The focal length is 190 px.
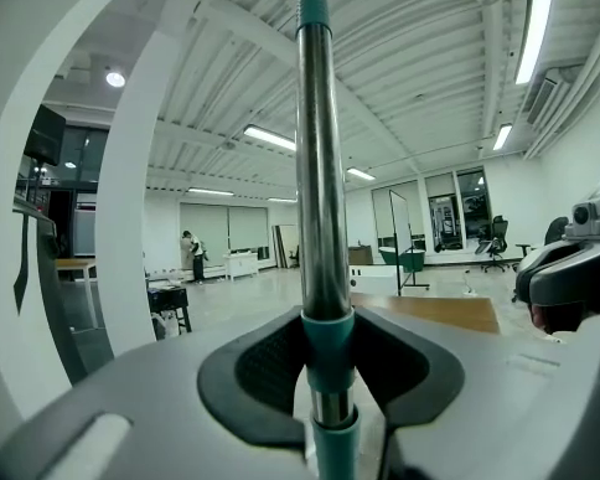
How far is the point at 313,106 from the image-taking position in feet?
0.23

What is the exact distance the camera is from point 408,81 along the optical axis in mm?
1453

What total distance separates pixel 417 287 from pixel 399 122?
9.854ft

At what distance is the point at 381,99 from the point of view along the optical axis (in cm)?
185.4

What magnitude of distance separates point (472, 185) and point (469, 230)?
1177 mm

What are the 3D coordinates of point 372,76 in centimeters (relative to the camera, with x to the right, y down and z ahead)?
(74.9, -178.9, 147.6)

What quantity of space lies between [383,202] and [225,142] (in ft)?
14.40

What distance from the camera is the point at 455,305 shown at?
799 millimetres

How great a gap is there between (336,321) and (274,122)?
2.92 meters

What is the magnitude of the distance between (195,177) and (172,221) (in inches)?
64.56

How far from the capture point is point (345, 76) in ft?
4.98

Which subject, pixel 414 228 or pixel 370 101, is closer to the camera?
pixel 370 101

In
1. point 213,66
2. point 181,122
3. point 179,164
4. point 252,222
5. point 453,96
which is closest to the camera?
point 213,66

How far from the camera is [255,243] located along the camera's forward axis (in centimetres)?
572.5

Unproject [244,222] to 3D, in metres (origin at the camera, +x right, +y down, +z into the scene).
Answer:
(-1.643, -0.496, 5.499)

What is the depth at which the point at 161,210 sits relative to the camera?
182.98 inches

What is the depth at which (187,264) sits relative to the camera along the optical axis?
5.12 m

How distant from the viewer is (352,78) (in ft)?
5.07

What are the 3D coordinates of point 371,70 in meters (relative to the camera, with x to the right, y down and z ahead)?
(0.701, -1.780, 1.386)

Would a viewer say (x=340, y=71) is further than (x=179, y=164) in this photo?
No

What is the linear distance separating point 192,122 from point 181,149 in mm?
948

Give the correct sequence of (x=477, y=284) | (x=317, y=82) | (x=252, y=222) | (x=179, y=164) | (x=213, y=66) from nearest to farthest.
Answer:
(x=317, y=82)
(x=213, y=66)
(x=477, y=284)
(x=179, y=164)
(x=252, y=222)

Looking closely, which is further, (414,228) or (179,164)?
(414,228)
